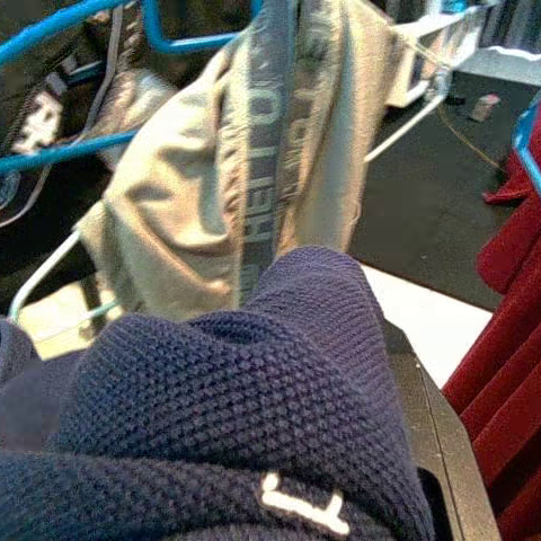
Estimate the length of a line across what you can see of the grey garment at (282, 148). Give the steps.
True size ≈ 26.3 cm
Endpoints: (125, 307), (397, 33)
Size in the image = √((397 − 125)² + (307 − 33)²) = 386 px
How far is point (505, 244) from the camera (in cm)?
39.2
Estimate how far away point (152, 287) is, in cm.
26.2
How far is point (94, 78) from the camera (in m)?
0.31
